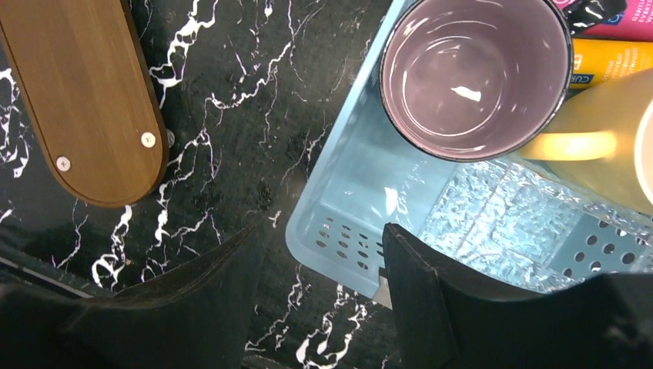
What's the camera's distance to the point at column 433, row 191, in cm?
26.8 centimeters
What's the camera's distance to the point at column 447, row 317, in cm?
7.2 centimeters
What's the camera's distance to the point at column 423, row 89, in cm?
24.3 centimeters
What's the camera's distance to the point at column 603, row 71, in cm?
21.3 centimeters
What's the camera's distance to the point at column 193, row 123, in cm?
27.4 centimeters
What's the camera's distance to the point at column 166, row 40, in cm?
26.3 centimeters
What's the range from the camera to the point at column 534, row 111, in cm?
16.5 centimeters
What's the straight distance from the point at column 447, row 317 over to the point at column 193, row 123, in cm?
25.7 centimeters
